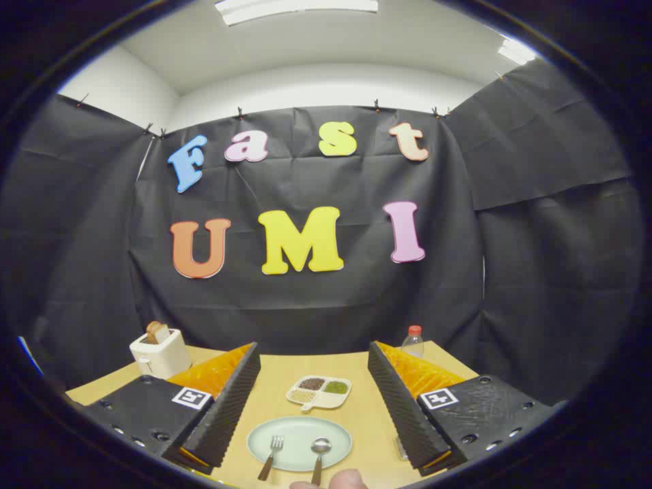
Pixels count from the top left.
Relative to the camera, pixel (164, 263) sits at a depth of 840 millimetres.
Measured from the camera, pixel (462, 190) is 913 millimetres away.
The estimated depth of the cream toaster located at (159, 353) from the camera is 367 millimetres.
